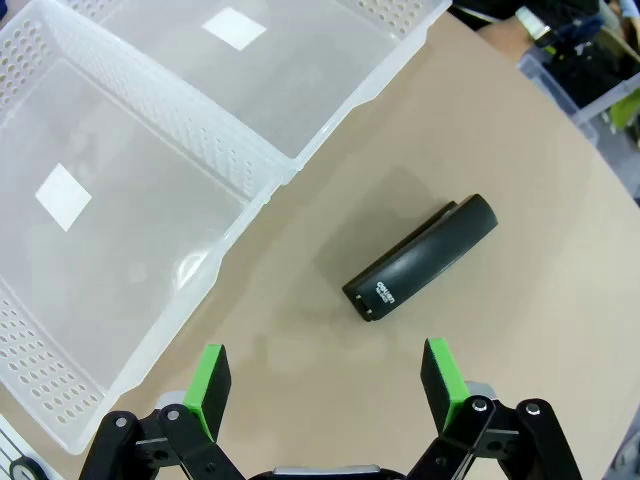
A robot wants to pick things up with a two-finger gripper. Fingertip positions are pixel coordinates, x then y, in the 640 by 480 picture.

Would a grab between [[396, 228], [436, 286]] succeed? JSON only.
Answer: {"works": true}

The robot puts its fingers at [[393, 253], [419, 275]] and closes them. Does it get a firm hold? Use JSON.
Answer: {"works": false, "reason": "too_narrow"}

